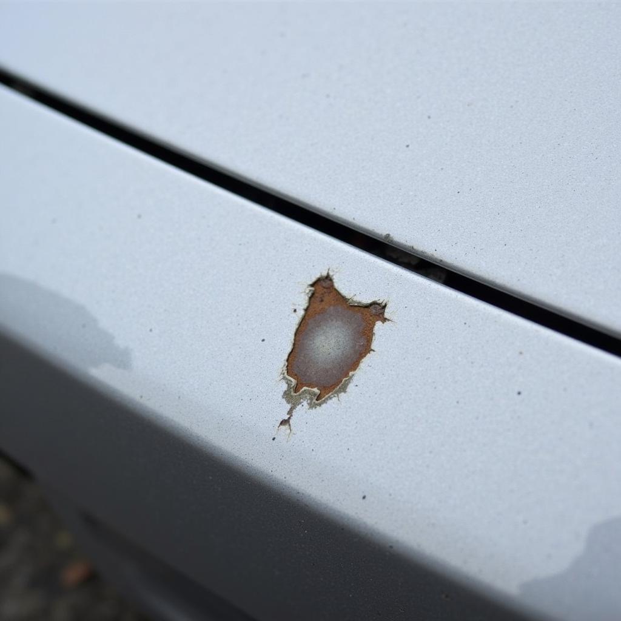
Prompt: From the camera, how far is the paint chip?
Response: 19.7 cm

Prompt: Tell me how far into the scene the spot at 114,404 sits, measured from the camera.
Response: 20.6 cm

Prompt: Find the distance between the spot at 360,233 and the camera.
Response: 20.3 cm

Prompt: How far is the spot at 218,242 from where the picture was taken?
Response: 20.7 cm

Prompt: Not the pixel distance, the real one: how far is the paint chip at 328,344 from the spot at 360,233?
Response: 2.5 cm

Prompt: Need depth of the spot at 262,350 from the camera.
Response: 19.8 cm

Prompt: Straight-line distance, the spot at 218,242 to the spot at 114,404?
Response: 4.1 cm

